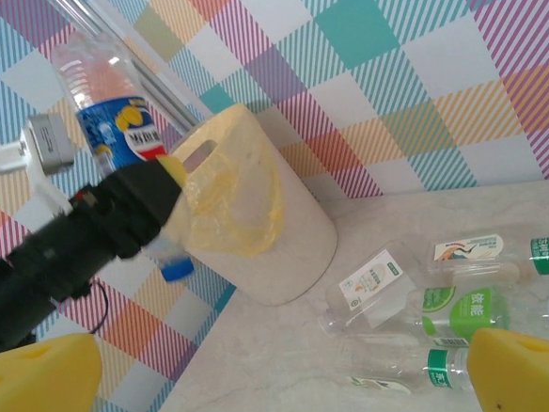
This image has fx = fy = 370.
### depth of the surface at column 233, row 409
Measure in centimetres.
58.2cm from the camera.

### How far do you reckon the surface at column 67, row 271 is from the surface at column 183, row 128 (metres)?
Around 0.606m.

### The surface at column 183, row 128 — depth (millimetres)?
837mm, roughly.

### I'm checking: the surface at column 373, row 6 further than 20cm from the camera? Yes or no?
Yes.

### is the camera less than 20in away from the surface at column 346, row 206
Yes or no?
No.

